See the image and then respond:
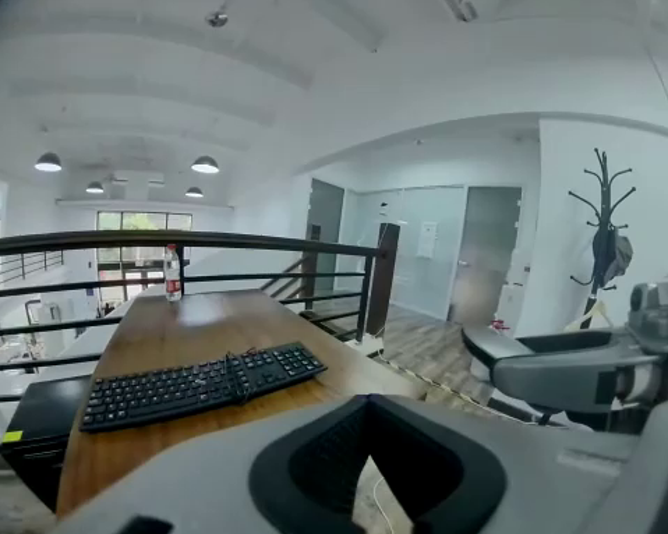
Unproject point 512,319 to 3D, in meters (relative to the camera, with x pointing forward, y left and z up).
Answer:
(1.882, -2.070, -0.570)

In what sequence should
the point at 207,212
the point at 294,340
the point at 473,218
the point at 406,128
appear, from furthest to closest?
1. the point at 207,212
2. the point at 473,218
3. the point at 406,128
4. the point at 294,340

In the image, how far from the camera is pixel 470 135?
2835 mm

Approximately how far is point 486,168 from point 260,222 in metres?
4.585

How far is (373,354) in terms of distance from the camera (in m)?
1.825

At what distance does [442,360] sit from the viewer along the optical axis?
1.824 m

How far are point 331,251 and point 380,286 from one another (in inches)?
28.87

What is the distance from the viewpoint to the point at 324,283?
15.155 ft

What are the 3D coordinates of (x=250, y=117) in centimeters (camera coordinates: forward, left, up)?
(381.3, 173.4, 303.3)

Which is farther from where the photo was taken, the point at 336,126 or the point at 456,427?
the point at 336,126

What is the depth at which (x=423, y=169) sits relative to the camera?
141.17 inches

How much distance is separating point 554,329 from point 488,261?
2282mm

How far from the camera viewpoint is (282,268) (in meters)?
2.909

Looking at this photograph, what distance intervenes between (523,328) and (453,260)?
7.939 ft

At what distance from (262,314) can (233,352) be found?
28.0 centimetres

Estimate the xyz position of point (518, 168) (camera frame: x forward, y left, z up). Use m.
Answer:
(2.373, -2.690, 1.613)

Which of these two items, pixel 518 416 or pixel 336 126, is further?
pixel 336 126

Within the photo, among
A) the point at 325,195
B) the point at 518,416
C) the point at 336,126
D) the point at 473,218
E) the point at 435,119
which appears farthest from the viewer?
the point at 325,195

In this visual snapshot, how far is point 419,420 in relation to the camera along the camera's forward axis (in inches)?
2.63

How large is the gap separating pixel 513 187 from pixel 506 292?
176.7 cm

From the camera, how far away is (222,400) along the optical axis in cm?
26.9

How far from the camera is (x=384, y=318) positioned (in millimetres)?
2075

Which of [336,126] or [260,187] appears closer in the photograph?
[336,126]
